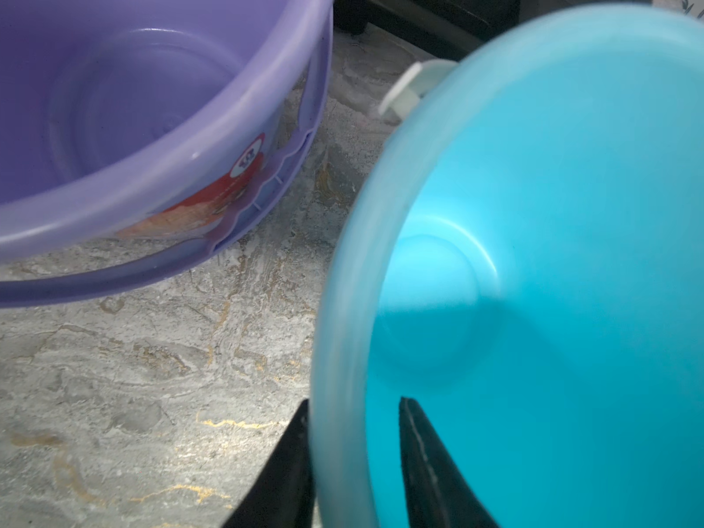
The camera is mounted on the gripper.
Pixel (127, 52) lies at roughly 21.8 cm from the camera.
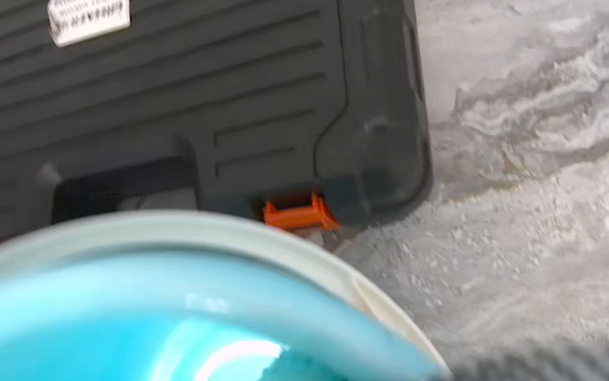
Pixel (308, 193) lies at roughly 23.6 cm from the camera.
